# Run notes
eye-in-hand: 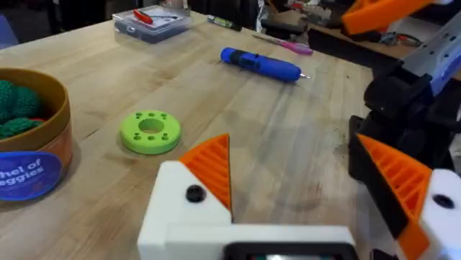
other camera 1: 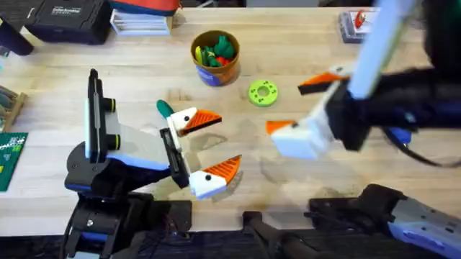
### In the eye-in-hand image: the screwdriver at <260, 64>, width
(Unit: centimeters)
4.7

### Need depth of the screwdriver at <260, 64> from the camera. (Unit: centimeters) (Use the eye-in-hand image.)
64.4

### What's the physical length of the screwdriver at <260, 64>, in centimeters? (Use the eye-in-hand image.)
24.8

